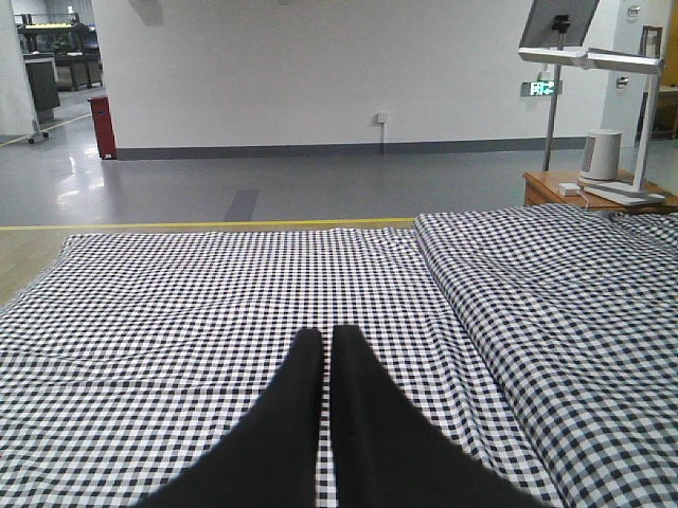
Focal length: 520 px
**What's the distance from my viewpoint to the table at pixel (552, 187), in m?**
That's 1.874 m.

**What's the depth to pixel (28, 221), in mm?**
It's about 3201 mm away.

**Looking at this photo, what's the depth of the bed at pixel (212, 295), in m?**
Looks like 1.148 m.

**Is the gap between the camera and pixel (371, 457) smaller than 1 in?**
no

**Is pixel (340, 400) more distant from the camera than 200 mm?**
no

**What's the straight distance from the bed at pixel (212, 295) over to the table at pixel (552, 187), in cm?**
I get 131.1 cm.

